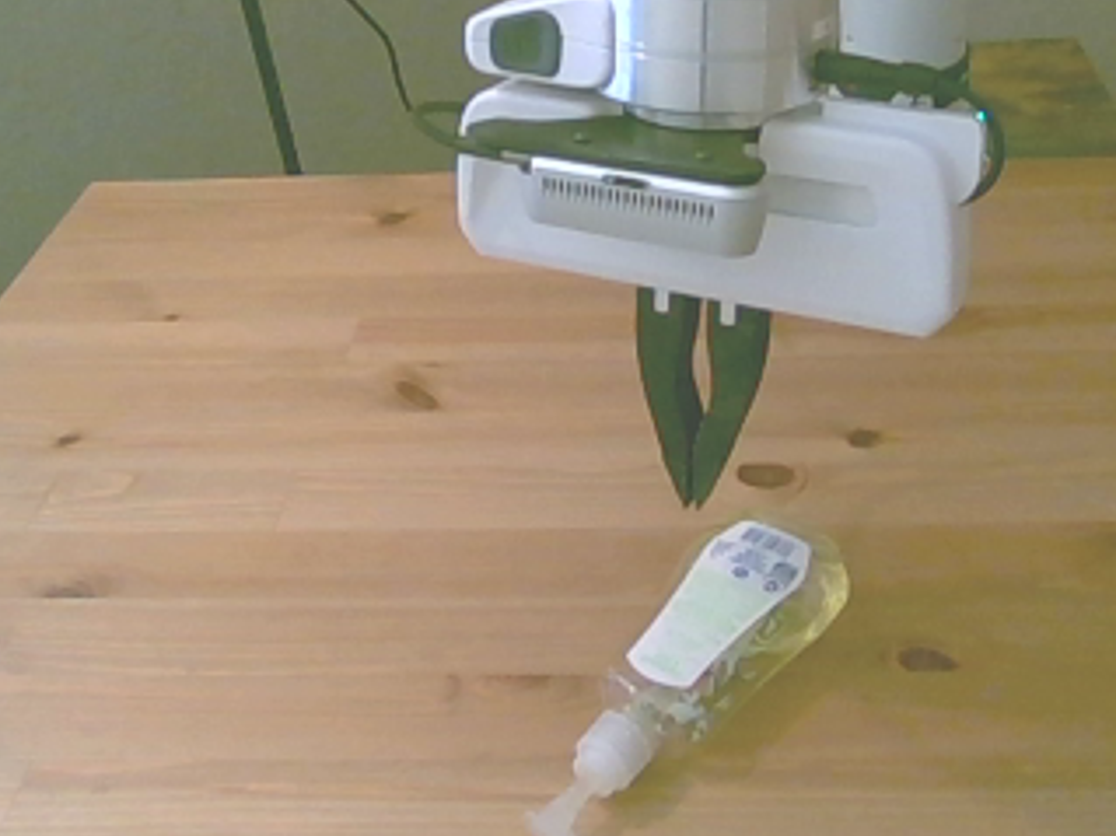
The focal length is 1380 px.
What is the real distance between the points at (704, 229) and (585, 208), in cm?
4.9
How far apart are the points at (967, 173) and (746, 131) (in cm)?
7.8
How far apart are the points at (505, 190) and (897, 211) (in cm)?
15.6
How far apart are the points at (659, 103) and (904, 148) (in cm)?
8.4
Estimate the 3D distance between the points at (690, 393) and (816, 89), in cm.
13.5
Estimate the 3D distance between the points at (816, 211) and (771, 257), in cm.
2.5
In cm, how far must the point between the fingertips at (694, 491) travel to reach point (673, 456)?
2.4
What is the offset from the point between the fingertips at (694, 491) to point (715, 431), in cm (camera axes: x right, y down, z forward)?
0.8, -2.8, -2.8
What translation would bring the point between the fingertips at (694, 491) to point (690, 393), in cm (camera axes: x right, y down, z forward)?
-0.1, -4.3, -3.0
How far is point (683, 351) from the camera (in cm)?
53.7
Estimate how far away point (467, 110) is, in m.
0.521
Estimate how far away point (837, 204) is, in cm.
48.5
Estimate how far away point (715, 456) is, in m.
0.550
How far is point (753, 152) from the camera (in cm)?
48.9
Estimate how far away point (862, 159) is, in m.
0.473
